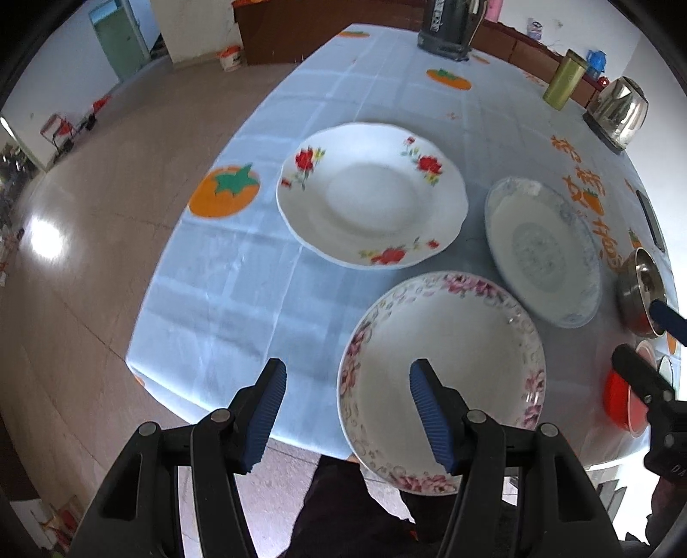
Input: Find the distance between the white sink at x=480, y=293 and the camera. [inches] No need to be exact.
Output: I can't answer that: there isn't a white sink in the photo.
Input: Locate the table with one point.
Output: x=240, y=301
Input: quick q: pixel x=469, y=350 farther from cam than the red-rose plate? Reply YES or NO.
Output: NO.
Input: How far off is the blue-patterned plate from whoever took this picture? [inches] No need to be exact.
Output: 9 inches or so.
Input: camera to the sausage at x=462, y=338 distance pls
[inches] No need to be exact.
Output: I can't find the sausage in this picture.
